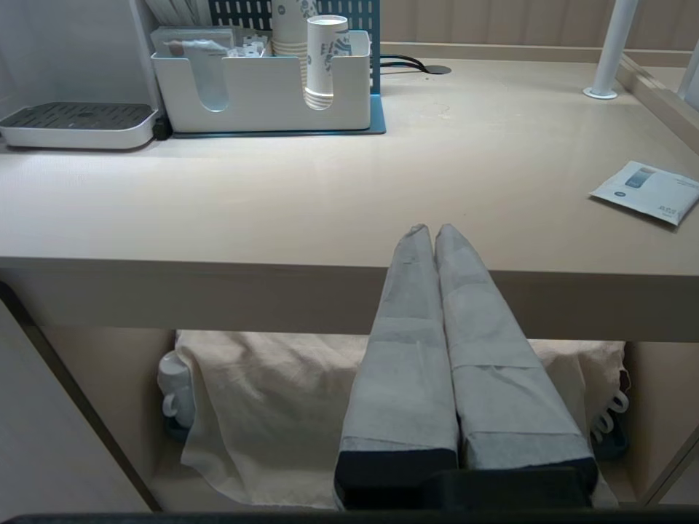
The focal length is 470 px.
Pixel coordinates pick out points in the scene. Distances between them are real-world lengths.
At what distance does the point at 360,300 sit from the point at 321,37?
14.17 inches

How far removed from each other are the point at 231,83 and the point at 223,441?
568mm

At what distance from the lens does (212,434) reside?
813 mm

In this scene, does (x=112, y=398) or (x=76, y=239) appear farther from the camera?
(x=112, y=398)

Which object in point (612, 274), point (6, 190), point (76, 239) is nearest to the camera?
point (612, 274)

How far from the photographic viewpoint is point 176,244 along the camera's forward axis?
0.486 m

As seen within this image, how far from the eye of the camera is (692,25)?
894 mm

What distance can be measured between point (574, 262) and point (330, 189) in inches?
11.06

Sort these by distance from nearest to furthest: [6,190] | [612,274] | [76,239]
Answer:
[612,274]
[76,239]
[6,190]

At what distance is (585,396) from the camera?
719 mm

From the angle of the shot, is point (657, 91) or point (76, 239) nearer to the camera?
point (76, 239)

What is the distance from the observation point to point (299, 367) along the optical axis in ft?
2.544

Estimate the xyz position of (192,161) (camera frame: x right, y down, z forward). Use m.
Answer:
(-0.200, -0.129, 0.629)

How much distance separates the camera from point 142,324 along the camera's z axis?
1.758ft

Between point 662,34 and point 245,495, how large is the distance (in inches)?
46.40

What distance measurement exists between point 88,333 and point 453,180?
1.663 ft

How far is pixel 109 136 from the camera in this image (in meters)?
0.645

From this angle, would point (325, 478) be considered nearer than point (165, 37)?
No

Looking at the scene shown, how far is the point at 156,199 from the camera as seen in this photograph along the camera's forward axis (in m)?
0.557

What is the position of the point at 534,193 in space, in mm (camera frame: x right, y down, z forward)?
(217, -81, 542)

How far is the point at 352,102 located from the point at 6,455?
2.360ft

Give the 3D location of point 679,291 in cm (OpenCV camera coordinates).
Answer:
(32.1, 2.9, 43.3)

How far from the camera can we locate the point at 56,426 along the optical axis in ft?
2.210
